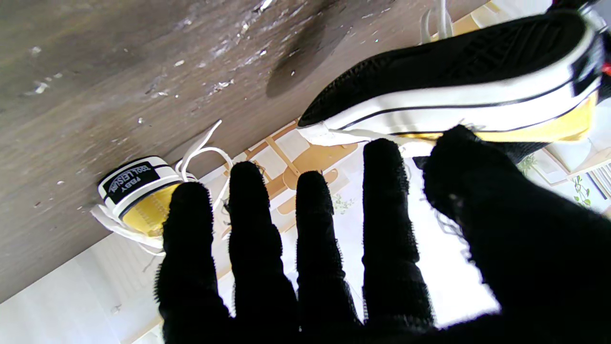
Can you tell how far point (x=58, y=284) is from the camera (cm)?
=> 46.0
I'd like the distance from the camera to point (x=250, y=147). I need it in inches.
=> 20.0
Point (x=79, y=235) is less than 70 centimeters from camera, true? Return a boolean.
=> True
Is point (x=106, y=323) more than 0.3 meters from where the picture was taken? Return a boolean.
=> True
